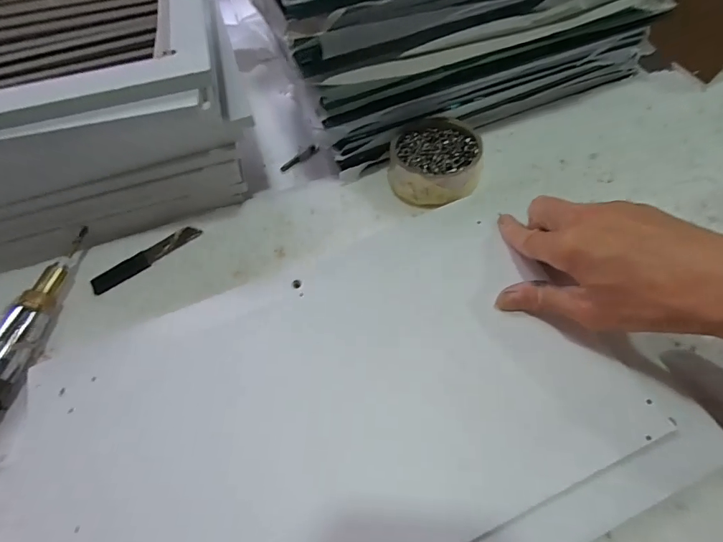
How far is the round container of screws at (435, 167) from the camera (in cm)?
39.2
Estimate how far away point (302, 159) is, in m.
0.454
